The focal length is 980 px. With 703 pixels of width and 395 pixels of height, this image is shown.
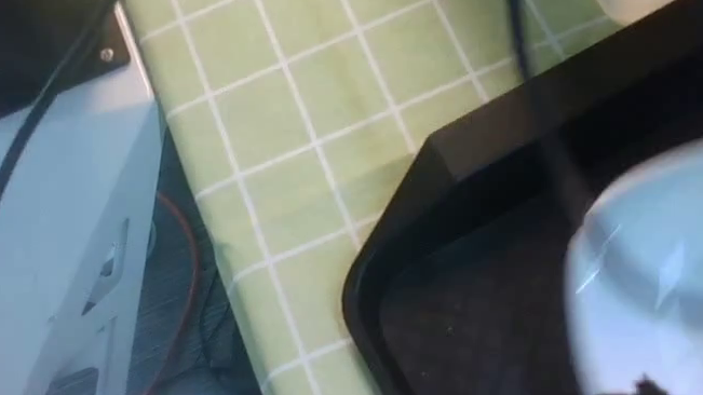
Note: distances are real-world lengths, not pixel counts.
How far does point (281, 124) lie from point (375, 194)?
2.40 inches

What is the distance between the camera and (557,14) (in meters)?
0.46

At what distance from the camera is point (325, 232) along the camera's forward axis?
44.1 cm

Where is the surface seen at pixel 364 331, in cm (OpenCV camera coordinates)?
(0.5, 5.6, 41.0)

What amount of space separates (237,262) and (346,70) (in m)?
0.11

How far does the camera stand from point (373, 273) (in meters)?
0.41

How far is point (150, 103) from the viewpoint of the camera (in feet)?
1.68

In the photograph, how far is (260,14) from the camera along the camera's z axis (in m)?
0.49

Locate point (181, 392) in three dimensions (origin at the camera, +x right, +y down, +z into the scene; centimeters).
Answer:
(-20.6, 23.7, 118.7)

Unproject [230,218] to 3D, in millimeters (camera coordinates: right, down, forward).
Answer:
(-56, 10, 453)

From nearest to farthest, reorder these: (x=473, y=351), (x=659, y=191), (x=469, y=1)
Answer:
(x=659, y=191) < (x=473, y=351) < (x=469, y=1)

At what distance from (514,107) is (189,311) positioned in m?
0.89

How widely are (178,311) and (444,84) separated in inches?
33.31

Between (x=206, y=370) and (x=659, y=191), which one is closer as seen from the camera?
(x=659, y=191)

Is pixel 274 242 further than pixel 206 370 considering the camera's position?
No

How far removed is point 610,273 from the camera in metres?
0.34

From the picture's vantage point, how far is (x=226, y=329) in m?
1.21

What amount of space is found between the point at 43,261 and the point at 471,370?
24.8cm

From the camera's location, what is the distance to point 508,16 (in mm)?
464

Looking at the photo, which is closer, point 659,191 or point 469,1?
point 659,191

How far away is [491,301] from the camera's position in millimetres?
409

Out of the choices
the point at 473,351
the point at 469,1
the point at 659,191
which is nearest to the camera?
the point at 659,191

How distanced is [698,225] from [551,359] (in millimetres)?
95
